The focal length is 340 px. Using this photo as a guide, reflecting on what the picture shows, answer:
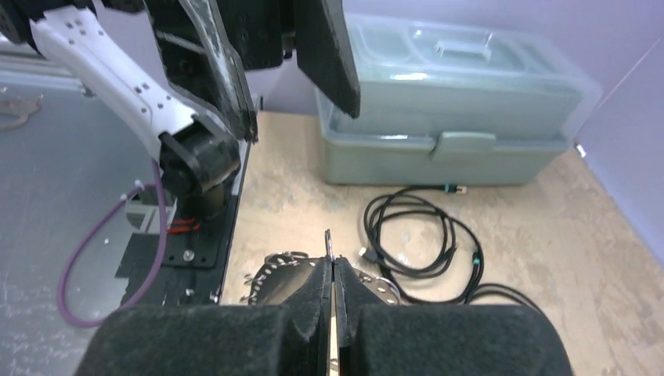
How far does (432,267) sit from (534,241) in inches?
8.18

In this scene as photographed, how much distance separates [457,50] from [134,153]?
21.10 inches

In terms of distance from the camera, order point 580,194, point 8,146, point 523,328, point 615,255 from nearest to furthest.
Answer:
point 523,328 < point 8,146 < point 615,255 < point 580,194

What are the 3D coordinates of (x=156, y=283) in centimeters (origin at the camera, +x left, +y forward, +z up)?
(22.4, 41.6, -11.3)

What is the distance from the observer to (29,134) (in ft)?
1.781

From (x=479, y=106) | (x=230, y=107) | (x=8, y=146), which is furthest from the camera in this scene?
(x=8, y=146)

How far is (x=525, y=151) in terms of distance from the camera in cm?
55.1

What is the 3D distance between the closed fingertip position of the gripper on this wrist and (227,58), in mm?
87

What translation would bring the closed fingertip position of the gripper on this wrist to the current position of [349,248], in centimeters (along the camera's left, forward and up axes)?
(-1.8, 35.4, -5.6)

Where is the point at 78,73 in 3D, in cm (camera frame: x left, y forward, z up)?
(30.1, 39.0, 13.8)

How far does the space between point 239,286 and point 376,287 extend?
18.1 cm

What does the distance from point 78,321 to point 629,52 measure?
1.000 meters

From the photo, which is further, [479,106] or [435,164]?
[435,164]

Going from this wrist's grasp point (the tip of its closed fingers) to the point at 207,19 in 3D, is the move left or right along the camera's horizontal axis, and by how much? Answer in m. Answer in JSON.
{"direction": "left", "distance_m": 0.045}

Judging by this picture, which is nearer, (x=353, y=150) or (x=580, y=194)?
(x=353, y=150)

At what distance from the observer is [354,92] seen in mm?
125

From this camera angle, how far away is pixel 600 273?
54.1 centimetres

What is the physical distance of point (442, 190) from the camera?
0.609m

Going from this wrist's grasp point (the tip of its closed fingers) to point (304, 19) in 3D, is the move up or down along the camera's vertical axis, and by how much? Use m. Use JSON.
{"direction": "up", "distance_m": 0.101}

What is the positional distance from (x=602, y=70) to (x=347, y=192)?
0.593 metres

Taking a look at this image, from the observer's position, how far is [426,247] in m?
0.521

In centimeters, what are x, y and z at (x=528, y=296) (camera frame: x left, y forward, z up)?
(-27.7, 49.3, -15.2)

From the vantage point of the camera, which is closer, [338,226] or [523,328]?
[523,328]

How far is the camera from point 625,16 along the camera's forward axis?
0.608 metres

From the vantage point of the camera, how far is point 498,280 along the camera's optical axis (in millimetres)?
503

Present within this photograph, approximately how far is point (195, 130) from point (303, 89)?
0.327 meters

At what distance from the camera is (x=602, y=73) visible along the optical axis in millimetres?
692
